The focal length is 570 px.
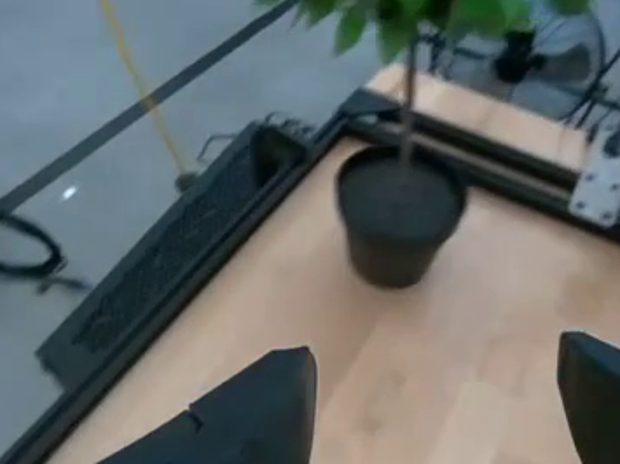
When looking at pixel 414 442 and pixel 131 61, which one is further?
pixel 131 61

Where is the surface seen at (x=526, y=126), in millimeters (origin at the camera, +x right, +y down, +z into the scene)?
(281, -137, 711)

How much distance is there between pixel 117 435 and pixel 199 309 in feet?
0.418

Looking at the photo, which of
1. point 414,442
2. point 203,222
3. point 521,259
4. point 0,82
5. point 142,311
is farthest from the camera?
point 0,82

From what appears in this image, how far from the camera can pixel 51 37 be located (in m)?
2.410

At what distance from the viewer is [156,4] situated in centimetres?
260.3

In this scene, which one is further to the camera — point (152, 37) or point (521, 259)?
point (152, 37)

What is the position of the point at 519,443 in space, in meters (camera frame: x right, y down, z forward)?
(0.172, 0.175, 0.440)

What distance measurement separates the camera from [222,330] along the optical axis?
516 millimetres

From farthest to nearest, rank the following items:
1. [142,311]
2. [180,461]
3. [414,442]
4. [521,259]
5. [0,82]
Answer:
[0,82] → [521,259] → [142,311] → [414,442] → [180,461]

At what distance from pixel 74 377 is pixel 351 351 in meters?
0.226

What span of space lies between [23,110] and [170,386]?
1913 mm

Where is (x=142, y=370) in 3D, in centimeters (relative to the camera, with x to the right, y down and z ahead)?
(-13.9, 11.7, 48.9)

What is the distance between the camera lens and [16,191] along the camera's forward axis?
1.837 meters

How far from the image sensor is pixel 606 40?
5.807ft

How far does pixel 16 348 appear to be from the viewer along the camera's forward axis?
145.8 centimetres

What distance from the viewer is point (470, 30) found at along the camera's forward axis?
274 mm

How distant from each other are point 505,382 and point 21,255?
1484 mm

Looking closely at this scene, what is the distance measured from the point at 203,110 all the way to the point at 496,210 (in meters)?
1.665

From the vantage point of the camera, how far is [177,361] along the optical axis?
0.495 m

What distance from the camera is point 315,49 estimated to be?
2427mm

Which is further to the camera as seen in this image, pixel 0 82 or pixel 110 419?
pixel 0 82

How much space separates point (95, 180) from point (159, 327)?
1.482 meters
